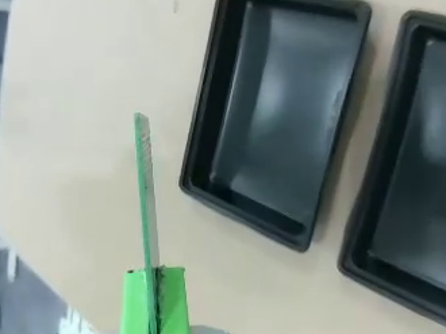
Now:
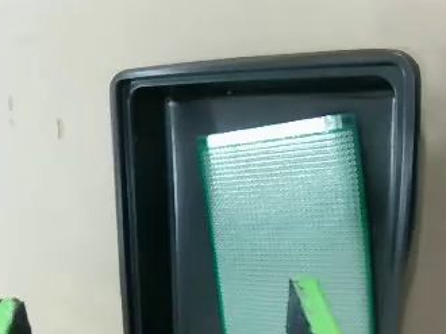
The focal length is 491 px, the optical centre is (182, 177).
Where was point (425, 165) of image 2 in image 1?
[372, 67]
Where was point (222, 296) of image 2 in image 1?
[251, 122]
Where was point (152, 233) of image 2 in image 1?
[220, 76]
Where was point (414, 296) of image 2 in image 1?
[354, 137]
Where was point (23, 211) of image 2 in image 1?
[134, 58]
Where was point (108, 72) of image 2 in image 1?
out of view
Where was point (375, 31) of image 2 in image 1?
out of view
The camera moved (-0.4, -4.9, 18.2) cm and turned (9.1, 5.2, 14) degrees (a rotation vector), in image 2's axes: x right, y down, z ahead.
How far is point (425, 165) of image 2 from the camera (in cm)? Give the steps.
Match in image 1: (372, 67)
Lens distortion: too large to triangulate
Depth by eye ≈ 17.7 cm
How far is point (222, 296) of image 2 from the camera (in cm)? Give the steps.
Match in image 1: (251, 122)
Lens distortion: small
Without the rotation = (251, 122) rotated by (-9.1, -5.2, -14) degrees = (200, 190)
Parallax in y = 190 - 296 = -106 px
Pixels from centre = 190 - 177 = 13 px
Depth = (focal length × move down - pixels from centre × move ahead) / parallax = (491 × (-4.9) - 13 × 18.2) / (-106) = (-2405.9 - 236.6) / (-106) = -2642.5 / (-106) = 24.9 cm
